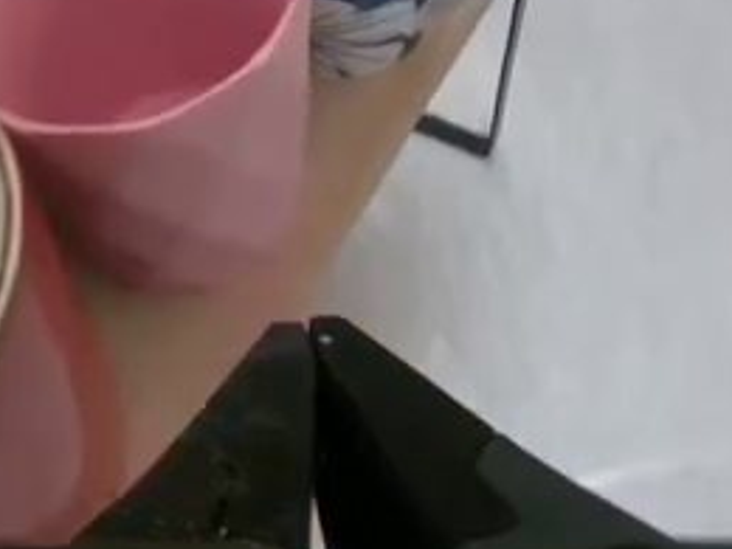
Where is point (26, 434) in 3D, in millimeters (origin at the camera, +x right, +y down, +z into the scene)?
(-64, 30, 165)

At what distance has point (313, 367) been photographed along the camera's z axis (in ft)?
0.30

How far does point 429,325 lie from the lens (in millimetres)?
416

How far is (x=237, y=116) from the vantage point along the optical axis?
0.612 ft

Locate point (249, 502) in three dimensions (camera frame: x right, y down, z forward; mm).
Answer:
(-8, 16, 64)

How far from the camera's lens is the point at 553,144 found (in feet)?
1.50

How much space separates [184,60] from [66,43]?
3.1 cm

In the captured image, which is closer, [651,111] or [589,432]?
[589,432]

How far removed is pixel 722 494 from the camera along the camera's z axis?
385 millimetres

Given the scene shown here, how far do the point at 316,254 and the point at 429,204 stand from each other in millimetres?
181

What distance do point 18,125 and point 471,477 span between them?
5.38 inches

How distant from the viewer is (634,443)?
393 millimetres

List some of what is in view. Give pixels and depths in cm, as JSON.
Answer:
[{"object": "pink mug", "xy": [125, 57], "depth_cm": 22.7}]

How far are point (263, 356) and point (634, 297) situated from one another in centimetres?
35.1

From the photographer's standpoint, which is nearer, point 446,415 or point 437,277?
point 446,415

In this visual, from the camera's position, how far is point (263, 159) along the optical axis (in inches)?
8.28

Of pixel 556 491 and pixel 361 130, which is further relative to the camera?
pixel 361 130

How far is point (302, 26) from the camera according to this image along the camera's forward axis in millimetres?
192
